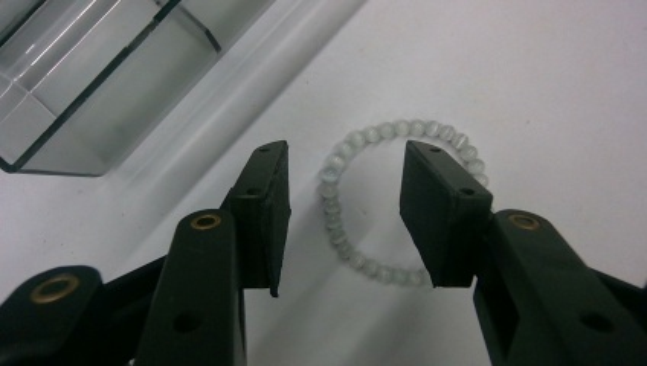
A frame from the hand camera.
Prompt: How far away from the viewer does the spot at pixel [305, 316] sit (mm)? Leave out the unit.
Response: 123

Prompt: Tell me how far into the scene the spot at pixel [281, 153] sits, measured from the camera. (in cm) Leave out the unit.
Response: 9.6

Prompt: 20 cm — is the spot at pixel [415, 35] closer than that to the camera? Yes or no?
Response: Yes

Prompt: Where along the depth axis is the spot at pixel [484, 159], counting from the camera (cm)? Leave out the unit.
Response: 12.7

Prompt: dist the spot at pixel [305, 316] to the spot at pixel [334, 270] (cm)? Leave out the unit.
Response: 2.0

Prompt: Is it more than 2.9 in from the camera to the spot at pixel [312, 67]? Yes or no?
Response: Yes

